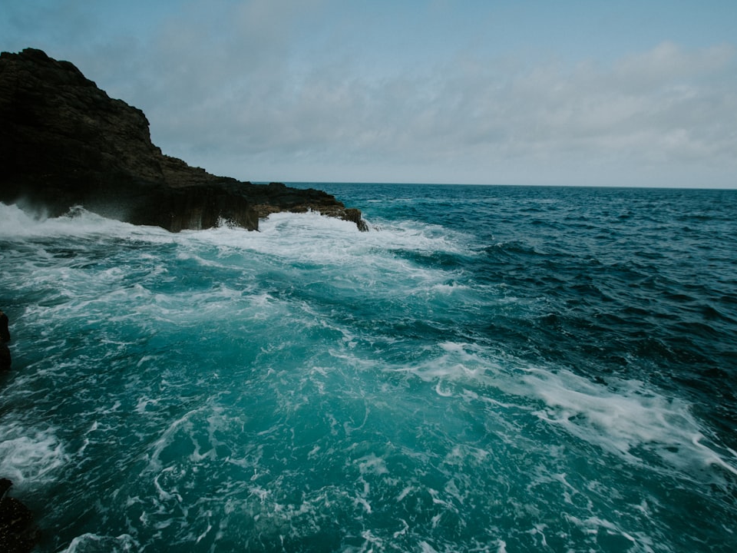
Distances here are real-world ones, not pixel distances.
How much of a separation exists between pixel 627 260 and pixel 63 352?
25.5 metres

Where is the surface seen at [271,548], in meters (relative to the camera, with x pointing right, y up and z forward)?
(-1.29, -3.60, 4.61)

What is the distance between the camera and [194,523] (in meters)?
4.83

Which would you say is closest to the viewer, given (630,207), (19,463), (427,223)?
(19,463)

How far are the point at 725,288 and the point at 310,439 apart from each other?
62.0ft

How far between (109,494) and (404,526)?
4407 mm

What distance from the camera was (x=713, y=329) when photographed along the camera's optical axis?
1172cm

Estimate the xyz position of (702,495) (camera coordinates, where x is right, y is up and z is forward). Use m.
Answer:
(5.26, -3.47, 5.88)

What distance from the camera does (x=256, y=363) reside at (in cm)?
872

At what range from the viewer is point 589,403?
7.91 m

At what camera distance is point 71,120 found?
19.5 m

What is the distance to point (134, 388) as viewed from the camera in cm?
747

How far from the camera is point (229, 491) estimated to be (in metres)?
5.32

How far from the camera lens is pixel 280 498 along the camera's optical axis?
5295 millimetres

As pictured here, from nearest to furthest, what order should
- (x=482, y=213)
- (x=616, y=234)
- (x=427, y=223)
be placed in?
1. (x=616, y=234)
2. (x=427, y=223)
3. (x=482, y=213)

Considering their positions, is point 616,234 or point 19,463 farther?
point 616,234

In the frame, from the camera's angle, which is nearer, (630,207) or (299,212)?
(299,212)

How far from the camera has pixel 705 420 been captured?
7583mm

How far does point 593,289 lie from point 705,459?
10212 mm

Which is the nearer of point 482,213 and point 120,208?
point 120,208

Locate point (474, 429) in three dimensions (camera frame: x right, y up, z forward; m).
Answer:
(2.06, -2.99, 7.02)

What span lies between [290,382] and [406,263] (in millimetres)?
12086

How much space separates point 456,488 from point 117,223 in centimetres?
2388
